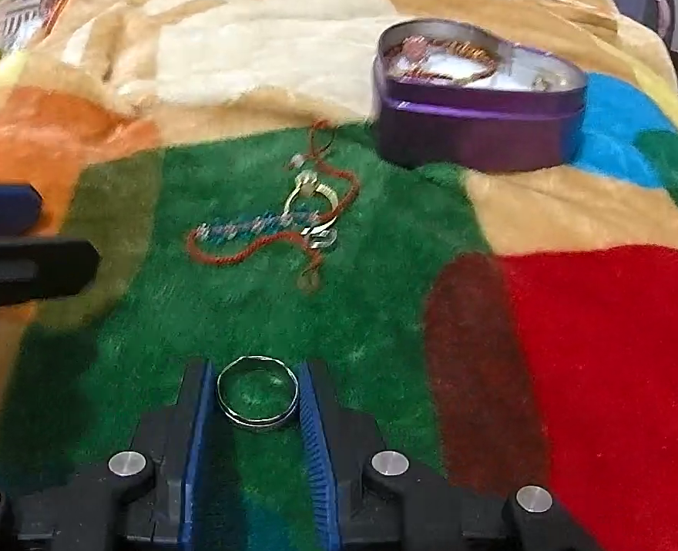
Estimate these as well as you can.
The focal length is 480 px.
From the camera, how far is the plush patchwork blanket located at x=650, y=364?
123 millimeters
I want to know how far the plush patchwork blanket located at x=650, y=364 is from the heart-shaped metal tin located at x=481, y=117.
103 millimeters
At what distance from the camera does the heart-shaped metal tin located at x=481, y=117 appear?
164 millimeters
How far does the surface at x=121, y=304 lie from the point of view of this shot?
139 millimeters
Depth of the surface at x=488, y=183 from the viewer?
171 millimeters
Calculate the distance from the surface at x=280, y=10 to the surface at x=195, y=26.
60 millimeters
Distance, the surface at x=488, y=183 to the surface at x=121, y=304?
136 millimeters
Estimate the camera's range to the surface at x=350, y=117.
199 millimeters
